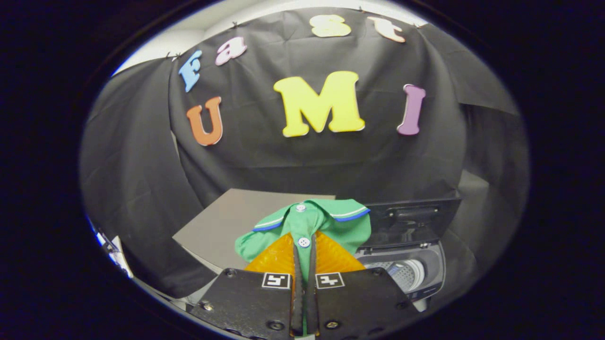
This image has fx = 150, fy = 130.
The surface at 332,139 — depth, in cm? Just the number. 65.9
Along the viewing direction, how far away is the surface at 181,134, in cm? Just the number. 74.3
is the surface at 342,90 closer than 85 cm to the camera Yes.
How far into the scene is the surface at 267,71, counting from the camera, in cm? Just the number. 52.5
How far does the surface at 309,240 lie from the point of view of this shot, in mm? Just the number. 117
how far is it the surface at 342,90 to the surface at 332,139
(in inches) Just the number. 10.1
